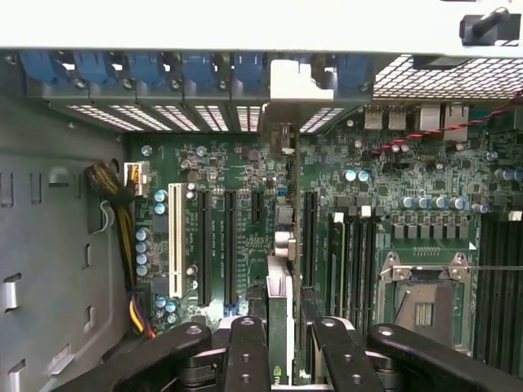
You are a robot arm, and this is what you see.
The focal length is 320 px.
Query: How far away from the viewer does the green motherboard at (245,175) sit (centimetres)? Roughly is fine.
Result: It's 25 cm away.
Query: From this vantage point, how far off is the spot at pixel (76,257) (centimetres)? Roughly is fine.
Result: Looks like 18 cm.
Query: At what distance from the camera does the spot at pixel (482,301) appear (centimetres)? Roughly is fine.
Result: Somewhere near 26 cm.
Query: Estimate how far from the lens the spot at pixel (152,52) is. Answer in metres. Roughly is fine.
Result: It's about 0.12 m away.
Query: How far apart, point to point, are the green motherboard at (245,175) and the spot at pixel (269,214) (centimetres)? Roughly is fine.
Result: I get 3 cm.
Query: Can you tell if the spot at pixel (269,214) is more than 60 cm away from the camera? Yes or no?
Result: No
